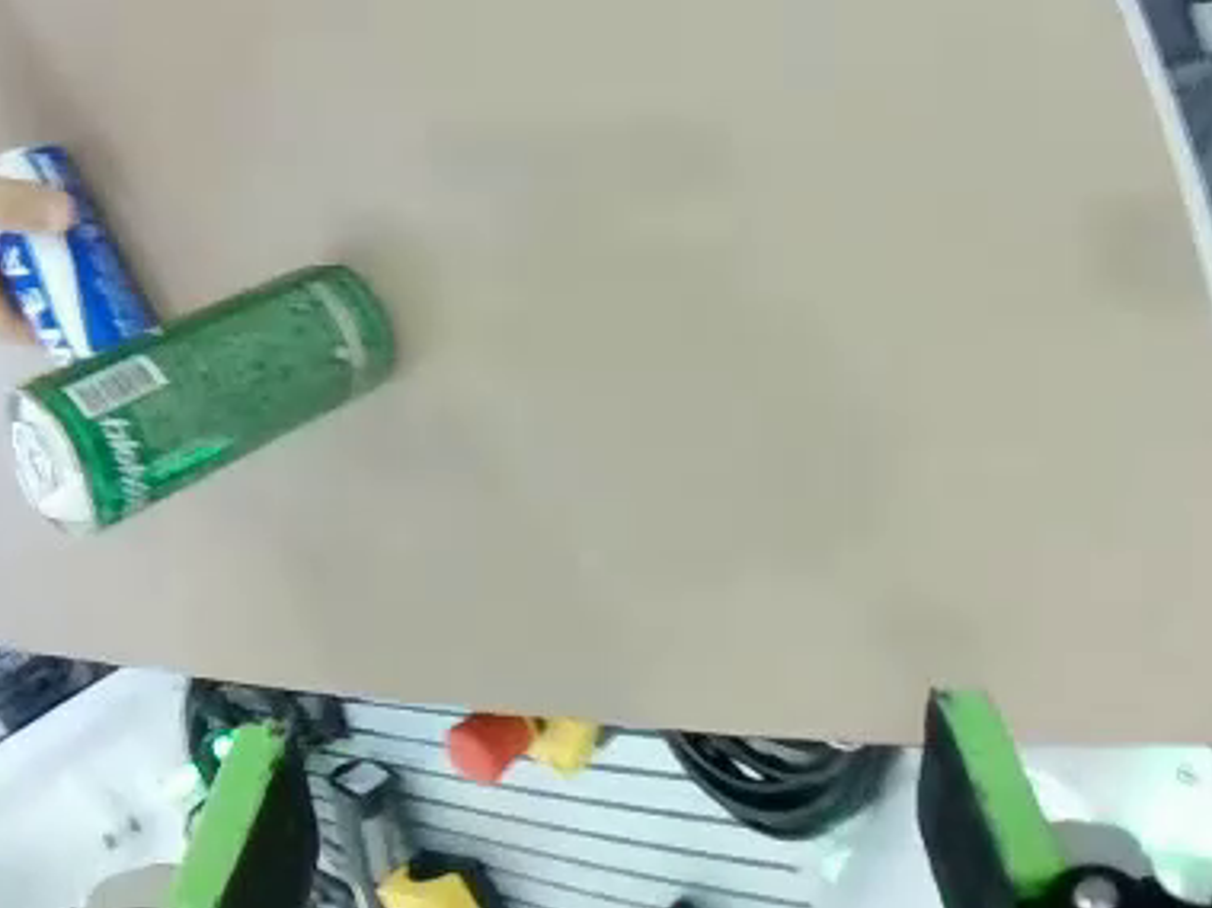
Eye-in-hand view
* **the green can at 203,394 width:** 4.7 cm
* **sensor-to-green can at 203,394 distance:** 34.0 cm
